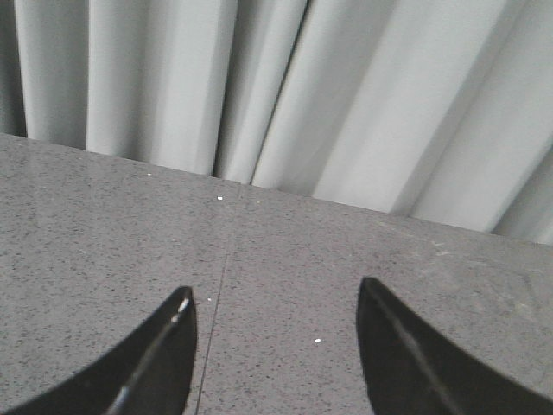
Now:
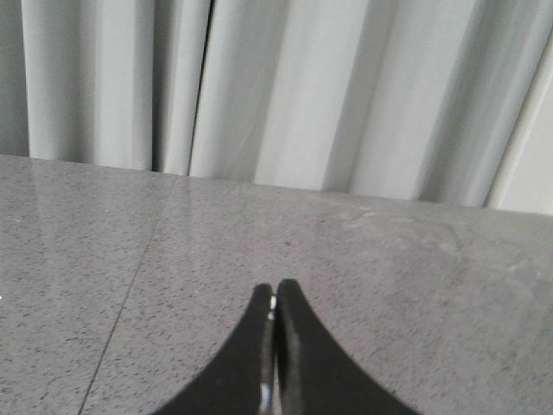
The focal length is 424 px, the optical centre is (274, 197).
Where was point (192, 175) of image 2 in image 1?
[254, 184]
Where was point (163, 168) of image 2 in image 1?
[225, 174]
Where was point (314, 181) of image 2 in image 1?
[382, 203]
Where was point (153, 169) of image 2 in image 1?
[213, 174]
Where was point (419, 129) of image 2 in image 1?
[512, 163]
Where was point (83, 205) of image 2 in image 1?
[149, 230]
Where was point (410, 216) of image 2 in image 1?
[484, 258]
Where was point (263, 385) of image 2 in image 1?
on the gripper
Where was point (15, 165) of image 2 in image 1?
[74, 164]
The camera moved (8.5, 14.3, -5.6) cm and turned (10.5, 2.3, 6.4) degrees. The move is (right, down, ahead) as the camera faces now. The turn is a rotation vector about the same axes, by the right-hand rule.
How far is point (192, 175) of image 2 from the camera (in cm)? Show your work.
Match in image 1: (254, 184)
Lens distortion: small
With the camera's turn undone = (254, 184) rotated by (-10.5, -2.3, -6.4) degrees = (240, 265)
Parallax in y = 265 - 175 = 90 px
Pixels from centre = 265 - 197 = 68 px
Depth = (focal length × move down - pixels from centre × move ahead) / parallax = (424 × 14.3 - 68 × (-5.6)) / 90 = (6063.2 - (-380.8)) / 90 = 6444 / 90 = 71.6 cm
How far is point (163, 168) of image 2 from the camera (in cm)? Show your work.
Match in image 1: (225, 174)
Lens distortion: small
With the camera's turn undone = (225, 174) rotated by (-10.5, -2.3, -6.4) degrees = (209, 259)
Parallax in y = 259 - 168 = 91 px
Pixels from centre = 259 - 197 = 62 px
Depth = (focal length × move down - pixels from centre × move ahead) / parallax = (424 × 14.3 - 62 × (-5.6)) / 91 = (6063.2 - (-347.2)) / 91 = 6410.4 / 91 = 70.4 cm
